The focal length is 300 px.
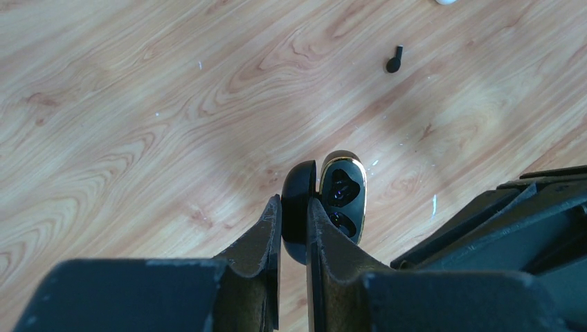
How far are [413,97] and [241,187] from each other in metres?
0.223

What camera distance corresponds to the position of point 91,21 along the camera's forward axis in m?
0.266

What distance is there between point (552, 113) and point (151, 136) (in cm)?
49.6

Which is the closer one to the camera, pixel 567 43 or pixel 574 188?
pixel 574 188

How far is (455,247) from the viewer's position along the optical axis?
0.119 metres

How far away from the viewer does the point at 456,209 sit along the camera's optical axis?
0.396 m

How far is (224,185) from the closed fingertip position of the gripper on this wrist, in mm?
192

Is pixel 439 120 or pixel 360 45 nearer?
pixel 360 45

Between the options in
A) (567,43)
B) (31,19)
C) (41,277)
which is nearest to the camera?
(31,19)

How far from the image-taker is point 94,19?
0.266m

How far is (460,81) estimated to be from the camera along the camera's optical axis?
0.355 meters

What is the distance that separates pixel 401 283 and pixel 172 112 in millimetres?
305

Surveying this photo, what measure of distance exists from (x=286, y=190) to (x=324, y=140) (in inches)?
8.15

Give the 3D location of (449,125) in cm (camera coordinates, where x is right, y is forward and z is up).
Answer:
(18.5, 36.5, 5.3)

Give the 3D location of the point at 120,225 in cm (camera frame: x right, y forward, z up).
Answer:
(-18.7, 31.2, -5.9)

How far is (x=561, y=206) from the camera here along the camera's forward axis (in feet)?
0.365

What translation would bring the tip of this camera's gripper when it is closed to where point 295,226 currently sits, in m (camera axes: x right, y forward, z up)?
(0.000, -0.012, -0.009)

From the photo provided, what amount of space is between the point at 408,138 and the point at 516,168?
17.2 centimetres

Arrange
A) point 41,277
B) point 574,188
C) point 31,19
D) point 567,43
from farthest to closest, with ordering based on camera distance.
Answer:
point 567,43 > point 41,277 > point 31,19 > point 574,188

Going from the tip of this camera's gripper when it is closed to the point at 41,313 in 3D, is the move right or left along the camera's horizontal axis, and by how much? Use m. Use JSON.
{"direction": "left", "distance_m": 0.025}

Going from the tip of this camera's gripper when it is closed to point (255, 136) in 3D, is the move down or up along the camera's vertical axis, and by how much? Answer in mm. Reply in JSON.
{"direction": "up", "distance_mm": 52}

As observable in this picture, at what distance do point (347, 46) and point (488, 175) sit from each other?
25.4 centimetres

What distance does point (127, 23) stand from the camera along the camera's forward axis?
0.272 metres

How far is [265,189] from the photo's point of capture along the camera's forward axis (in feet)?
1.100

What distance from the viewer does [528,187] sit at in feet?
0.443

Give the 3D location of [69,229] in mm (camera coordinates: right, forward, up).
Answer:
(-234, 302, -62)

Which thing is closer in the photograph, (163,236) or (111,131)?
(111,131)
